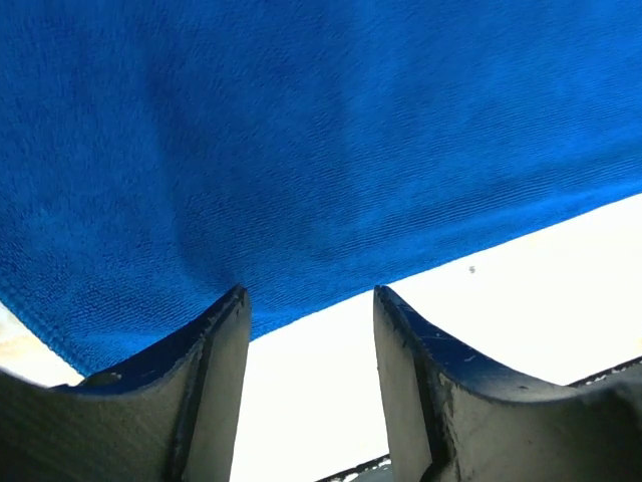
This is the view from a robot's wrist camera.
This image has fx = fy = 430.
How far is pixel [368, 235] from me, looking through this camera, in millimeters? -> 168
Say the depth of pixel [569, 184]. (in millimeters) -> 192
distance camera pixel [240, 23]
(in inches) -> 4.4
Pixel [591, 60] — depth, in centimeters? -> 15.7
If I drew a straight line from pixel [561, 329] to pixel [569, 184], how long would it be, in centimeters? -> 13.8
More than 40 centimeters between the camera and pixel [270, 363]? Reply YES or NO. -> NO
